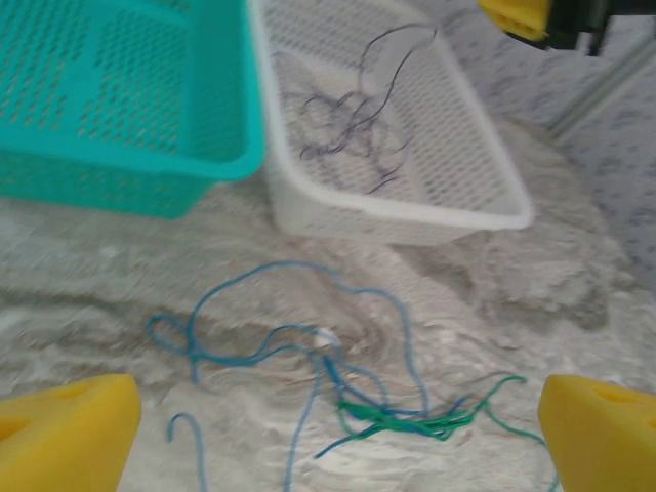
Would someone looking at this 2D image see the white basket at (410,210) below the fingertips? no
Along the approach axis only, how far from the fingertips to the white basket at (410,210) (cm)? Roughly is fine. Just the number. 21
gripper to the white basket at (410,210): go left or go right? right
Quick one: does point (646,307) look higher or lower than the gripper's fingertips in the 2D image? higher
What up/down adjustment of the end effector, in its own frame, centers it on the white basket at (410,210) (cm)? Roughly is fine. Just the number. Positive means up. -3
